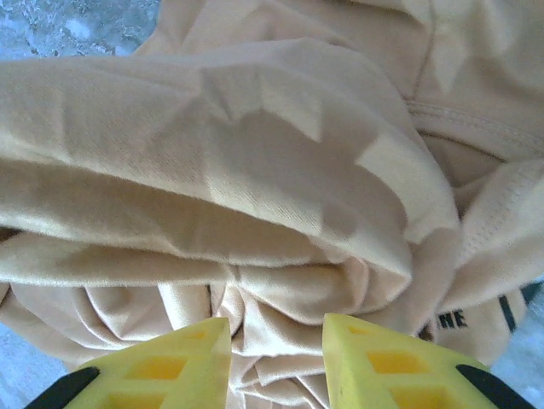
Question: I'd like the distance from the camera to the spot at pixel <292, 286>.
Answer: 4.8 in

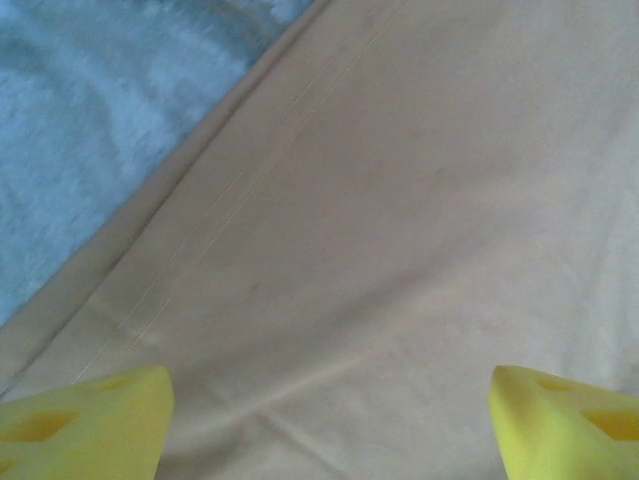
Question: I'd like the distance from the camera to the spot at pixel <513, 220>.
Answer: 5.7 in

